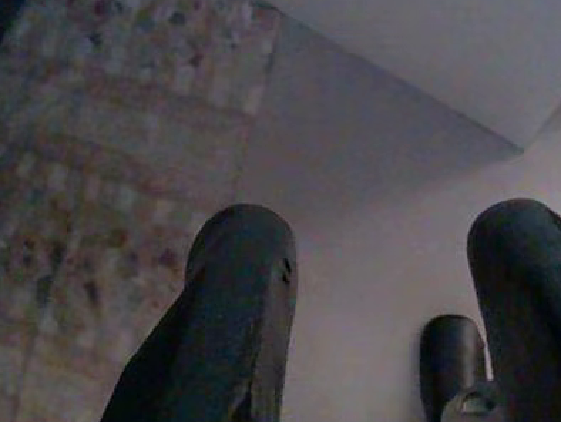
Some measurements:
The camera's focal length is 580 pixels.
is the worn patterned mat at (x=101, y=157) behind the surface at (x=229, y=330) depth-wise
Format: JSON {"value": true}
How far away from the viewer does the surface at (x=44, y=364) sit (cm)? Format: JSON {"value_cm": 75.1}
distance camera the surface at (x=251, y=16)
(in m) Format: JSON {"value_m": 0.703}
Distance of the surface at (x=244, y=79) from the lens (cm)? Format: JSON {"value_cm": 70.0}
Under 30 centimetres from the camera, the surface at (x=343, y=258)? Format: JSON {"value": false}
